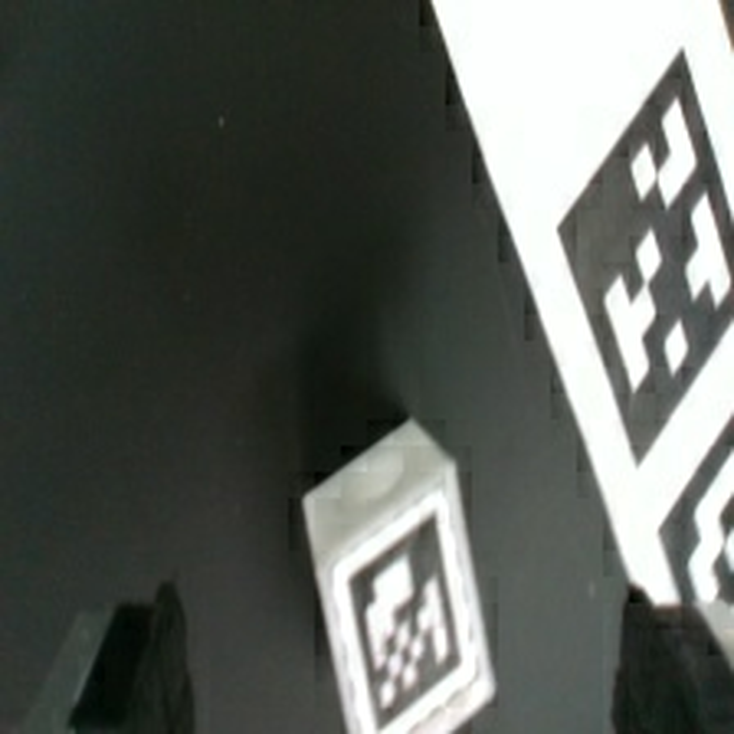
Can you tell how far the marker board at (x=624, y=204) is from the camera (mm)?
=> About 145mm
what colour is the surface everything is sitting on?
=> dark grey, nearly black
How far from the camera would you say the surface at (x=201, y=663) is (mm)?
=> About 127mm
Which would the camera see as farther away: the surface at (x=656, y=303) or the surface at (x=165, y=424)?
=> The surface at (x=656, y=303)
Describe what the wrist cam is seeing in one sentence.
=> A small pale block with a black-and-white square marker sits on a dark surface, next to a white sheet or board with larger markers, with dark gripper tips at the bottom corners.
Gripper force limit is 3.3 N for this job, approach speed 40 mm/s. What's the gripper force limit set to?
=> The gripper force limit is 3.3 N.
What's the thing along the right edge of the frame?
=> It's a flat white sheet or board printed with black-and-white square fiducial markers.
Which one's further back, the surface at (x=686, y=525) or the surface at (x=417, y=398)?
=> The surface at (x=686, y=525)
